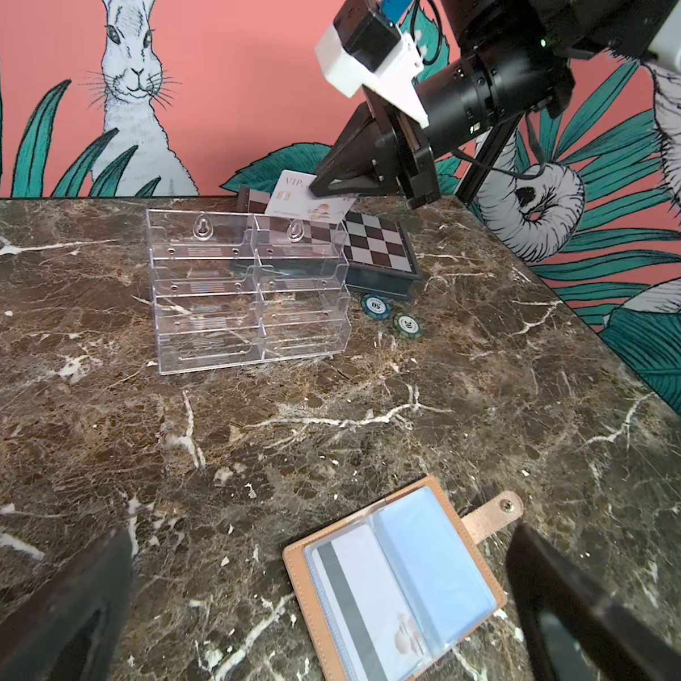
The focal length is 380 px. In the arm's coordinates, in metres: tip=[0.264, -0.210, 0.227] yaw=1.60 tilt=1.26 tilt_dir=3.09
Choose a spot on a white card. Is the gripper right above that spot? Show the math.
White card: at (294, 202)
Going straight down, the gripper lands at: (221, 666)
Offset right in the image ≈ 0.004 m
Offset up in the image ≈ 0.307 m
Image right, in the arm's axes = (cos(yaw), sin(yaw)) = (cos(1.60), sin(1.60)) = (-0.029, 1.000)
Image up, in the arm's axes = (-sin(yaw), cos(yaw)) = (-1.000, -0.029)
Move = offset right × image right + offset up × image up = 0.004 × (-0.029, 1.000) + 0.307 × (-1.000, -0.029) = (-0.307, -0.005) m
Goal = tip + move = (0.264, -0.210) + (-0.307, -0.005) = (-0.043, -0.215) m
Length of the move = √((-0.307)² + (-0.005)²) = 0.307 m
Lined up (within 0.02 m)? 0.307 ≥ 0.02, so no
